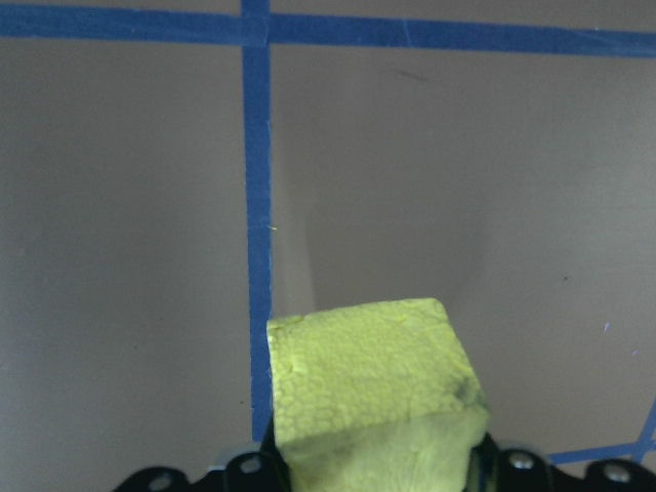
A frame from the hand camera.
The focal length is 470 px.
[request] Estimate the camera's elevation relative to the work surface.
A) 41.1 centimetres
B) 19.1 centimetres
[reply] B
